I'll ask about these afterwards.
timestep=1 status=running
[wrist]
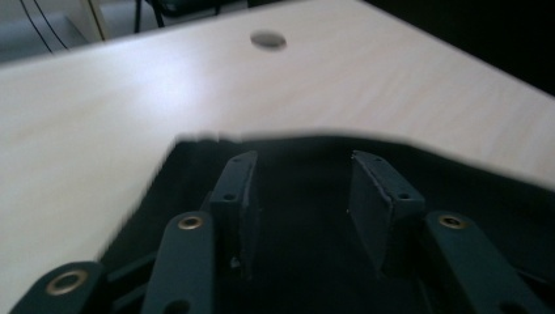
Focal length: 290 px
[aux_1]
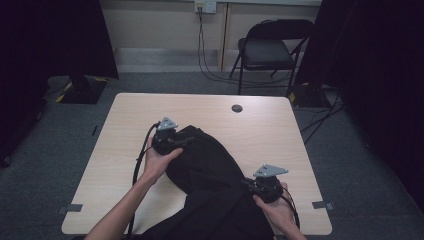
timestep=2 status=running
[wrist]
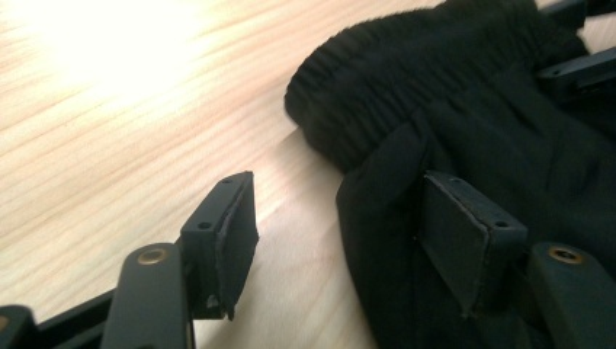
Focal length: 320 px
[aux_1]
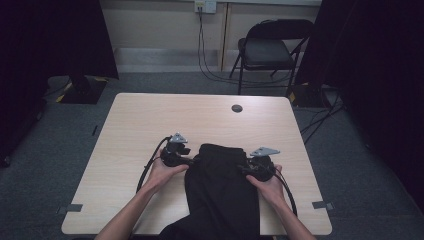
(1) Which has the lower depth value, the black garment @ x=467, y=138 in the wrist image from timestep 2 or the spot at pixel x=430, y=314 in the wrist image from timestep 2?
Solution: spot at pixel x=430, y=314 in the wrist image from timestep 2
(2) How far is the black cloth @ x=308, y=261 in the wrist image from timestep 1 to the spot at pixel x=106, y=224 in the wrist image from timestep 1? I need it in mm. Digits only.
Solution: 143
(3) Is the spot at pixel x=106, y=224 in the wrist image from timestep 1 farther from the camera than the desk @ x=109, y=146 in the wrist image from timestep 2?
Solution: yes
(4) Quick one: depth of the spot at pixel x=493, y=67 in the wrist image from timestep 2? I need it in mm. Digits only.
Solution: 153
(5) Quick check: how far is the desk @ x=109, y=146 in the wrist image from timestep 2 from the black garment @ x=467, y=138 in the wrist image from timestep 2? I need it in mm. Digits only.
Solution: 153
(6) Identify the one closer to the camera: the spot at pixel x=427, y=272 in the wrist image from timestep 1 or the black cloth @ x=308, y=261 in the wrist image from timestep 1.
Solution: spot at pixel x=427, y=272 in the wrist image from timestep 1
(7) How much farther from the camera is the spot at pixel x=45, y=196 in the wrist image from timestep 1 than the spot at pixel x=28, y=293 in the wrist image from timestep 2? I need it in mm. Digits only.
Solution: 99
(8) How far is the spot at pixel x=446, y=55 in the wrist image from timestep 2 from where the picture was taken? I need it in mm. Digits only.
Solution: 150
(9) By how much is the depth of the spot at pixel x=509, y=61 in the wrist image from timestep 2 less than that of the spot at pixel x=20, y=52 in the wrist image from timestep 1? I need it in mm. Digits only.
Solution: 1045
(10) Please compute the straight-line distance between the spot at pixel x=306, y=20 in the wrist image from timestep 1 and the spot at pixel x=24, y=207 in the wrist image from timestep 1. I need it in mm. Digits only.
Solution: 424
